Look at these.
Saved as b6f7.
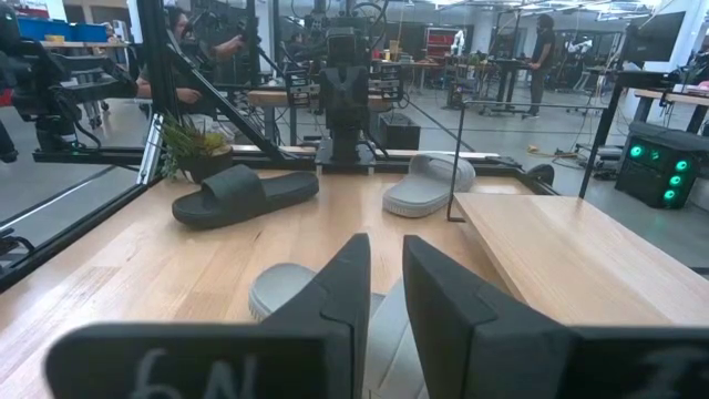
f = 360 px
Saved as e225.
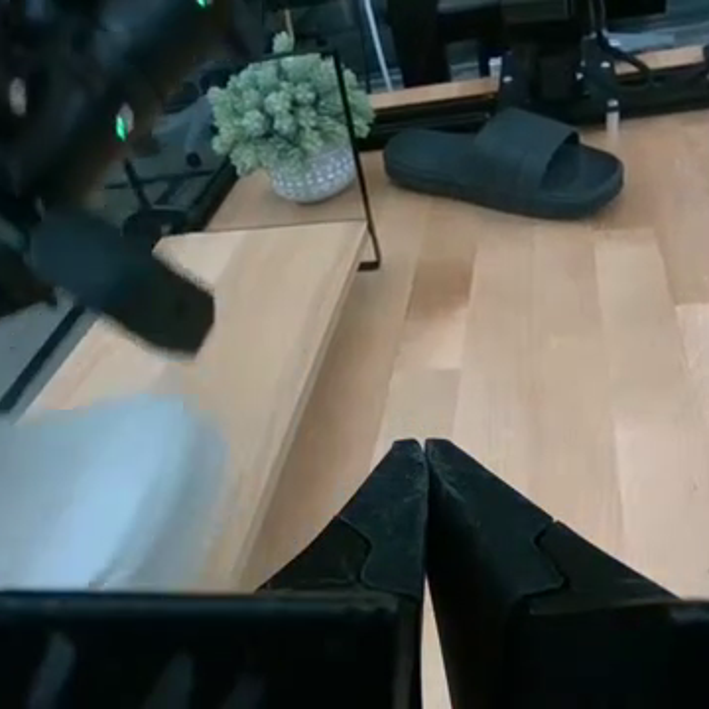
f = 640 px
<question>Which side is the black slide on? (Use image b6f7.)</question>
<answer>left</answer>
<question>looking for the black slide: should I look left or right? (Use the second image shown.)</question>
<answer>right</answer>
